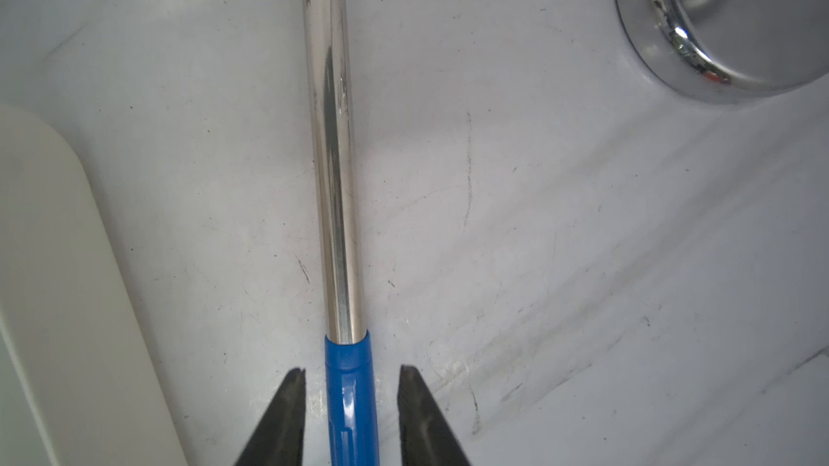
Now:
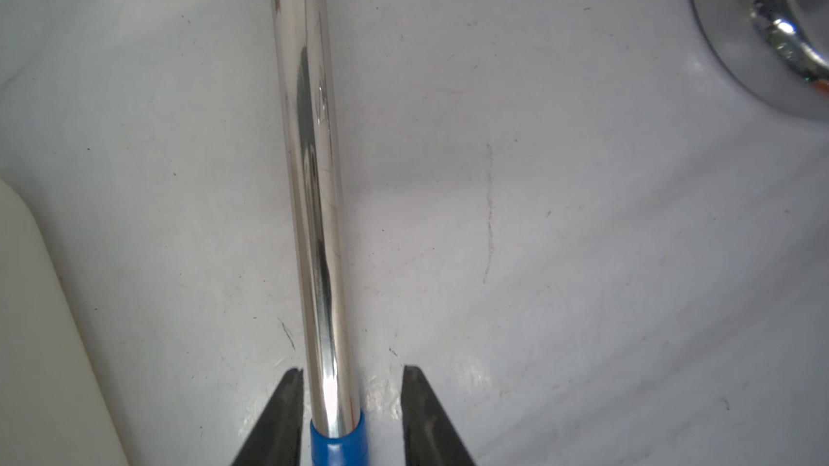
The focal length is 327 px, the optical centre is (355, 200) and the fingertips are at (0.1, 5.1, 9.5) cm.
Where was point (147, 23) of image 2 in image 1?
[188, 2]
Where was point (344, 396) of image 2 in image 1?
[354, 313]
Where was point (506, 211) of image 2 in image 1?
[482, 167]
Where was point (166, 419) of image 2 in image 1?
[194, 347]
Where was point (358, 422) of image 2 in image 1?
[365, 336]
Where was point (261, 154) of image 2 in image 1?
[284, 116]
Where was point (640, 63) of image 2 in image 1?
[581, 53]
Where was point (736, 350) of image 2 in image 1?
[653, 279]
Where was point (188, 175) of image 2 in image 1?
[220, 132]
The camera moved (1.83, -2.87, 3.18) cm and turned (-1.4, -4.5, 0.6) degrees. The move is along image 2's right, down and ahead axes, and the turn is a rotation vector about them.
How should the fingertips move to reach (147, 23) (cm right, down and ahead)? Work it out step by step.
In image 1: (188, 2)
Lens distortion: small
Without the rotation = (188, 2) rotated by (1.4, 4.5, -0.6) degrees = (215, 0)
Parallax in x = 215 − 147 = 68 px
Pixels from centre = 215 − 355 = -140 px
Depth = (focal length × move right − pixels from centre × move ahead) / parallax = (327 × 1.83 − (-140) × 3.18) / 68 = (598.41 − (-445.2)) / 68 = 1043.61 / 68 = 15.3 cm
Right of the camera ≈ -9.8 cm
Down from the camera ≈ -7.7 cm
From the fingertips = (right, down, depth) − fingertips = (-9.8, -7.7, 15.3) − (0.1, 5.1, 9.5) = (-9.9, -12.8, 5.8) cm
Between the fingers? no
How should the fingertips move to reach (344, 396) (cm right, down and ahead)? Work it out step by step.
In image 1: (354, 313)
Lens distortion: small
Without the rotation = (354, 313) rotated by (1.4, 4.5, -0.6) degrees = (381, 304)
Parallax in y = 304 − 396 = -92 px
Pixels from centre = 304 − 200 = 104 px
Depth = (focal length × move down − pixels from centre × move ahead) / parallax = (327 × (-2.87) − 104 × 3.18) / (-92) = (-938.49 − 330.72) / (-92) = -1269.21 / (-92) = 13.8 cm
Right of the camera ≈ -0.4 cm
Down from the camera ≈ 7.7 cm
From the fingertips = (right, down, depth) − fingertips = (-0.4, 7.7, 13.8) − (0.1, 5.1, 9.5) = (-0.5, 2.6, 4.3) cm
Between the fingers? no
